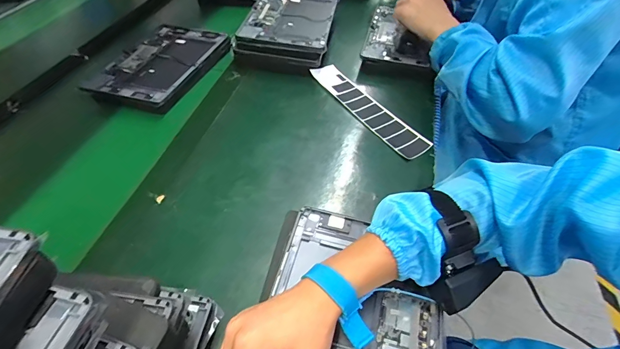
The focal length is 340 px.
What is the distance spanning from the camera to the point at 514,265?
323mm

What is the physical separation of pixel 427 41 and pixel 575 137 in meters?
0.280

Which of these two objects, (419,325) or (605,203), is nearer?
(605,203)

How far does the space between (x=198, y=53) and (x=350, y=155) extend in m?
0.373

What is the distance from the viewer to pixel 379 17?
2.411 feet

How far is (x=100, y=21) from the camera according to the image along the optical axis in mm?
1189

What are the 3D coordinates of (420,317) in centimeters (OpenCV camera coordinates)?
(10.7, 13.9, 32.8)

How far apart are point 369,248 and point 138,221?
0.288 metres

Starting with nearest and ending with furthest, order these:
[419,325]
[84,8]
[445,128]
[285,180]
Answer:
[419,325] → [285,180] → [445,128] → [84,8]

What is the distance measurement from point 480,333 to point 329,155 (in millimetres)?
836

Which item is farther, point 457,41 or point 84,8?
point 84,8

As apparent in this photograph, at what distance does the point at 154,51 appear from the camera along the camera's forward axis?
0.652 metres

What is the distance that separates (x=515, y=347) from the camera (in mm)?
490

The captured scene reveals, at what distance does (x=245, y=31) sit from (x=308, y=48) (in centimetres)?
12.4

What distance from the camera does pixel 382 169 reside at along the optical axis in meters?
0.489

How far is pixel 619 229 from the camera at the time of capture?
24.2 cm

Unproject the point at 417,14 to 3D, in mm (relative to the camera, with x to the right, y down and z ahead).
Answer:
(188, -280, 591)

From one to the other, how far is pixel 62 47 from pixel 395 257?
141.4 cm

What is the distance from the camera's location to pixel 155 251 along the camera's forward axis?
1.301 feet

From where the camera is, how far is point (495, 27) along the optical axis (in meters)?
0.494

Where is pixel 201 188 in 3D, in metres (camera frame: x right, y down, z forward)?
(-0.147, 0.018, 0.460)

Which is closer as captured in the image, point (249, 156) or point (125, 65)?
point (249, 156)

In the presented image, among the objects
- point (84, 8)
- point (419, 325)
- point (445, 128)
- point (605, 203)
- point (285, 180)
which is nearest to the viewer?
point (605, 203)
